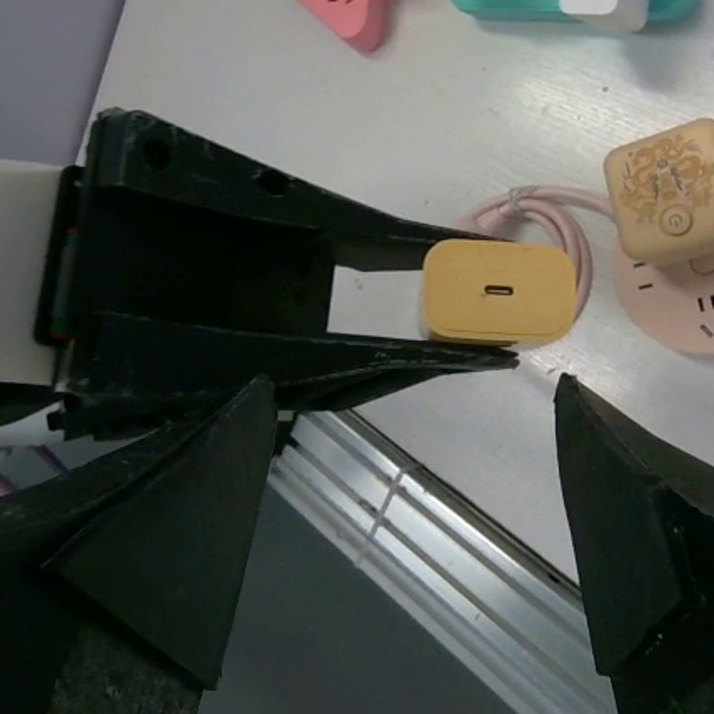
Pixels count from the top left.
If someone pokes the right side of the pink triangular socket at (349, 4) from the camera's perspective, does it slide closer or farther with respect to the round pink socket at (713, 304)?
farther
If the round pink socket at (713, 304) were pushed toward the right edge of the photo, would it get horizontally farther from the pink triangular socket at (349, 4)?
yes
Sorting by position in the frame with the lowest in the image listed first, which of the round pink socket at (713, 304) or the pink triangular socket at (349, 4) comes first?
the round pink socket
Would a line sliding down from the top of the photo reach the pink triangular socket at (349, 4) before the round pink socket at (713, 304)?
yes
